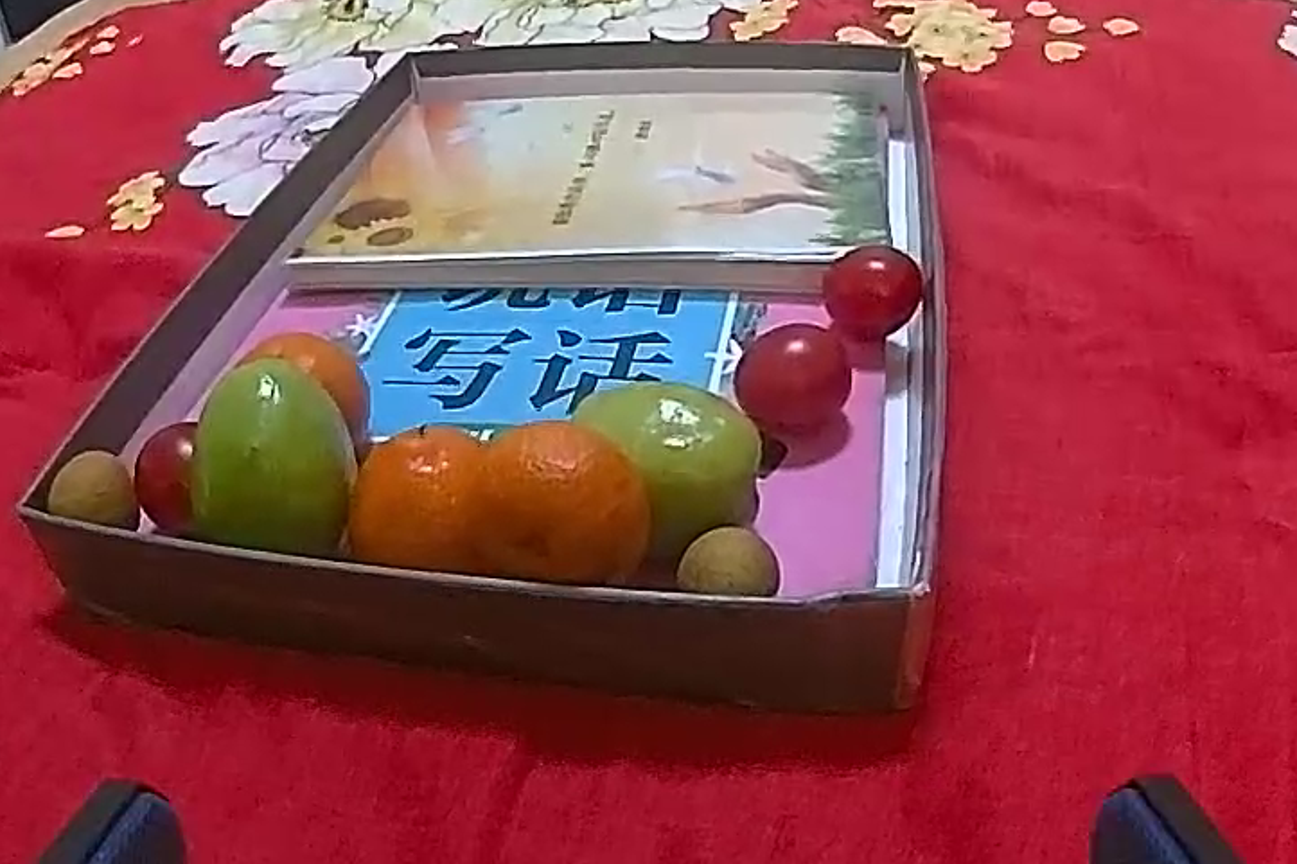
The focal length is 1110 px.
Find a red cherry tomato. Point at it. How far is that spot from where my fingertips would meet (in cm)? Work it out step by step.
Where the fingertips would meet: pixel (654, 772), depth ≈ 12.9 cm
Red cherry tomato: pixel (793, 383), depth ≈ 28.7 cm
Forward = object depth - fingertip depth = 28.7 - 12.9 = 15.8 cm
Right of the fingertips ≈ 3.8 cm
Down from the fingertips ≈ -5.9 cm
Distance = √(forward² + right² + down²) = √(15.8² + 3.8² + (-5.9)²) = 17.3 cm
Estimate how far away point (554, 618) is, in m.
0.225
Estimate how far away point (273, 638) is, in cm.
25.7
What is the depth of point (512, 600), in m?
0.223
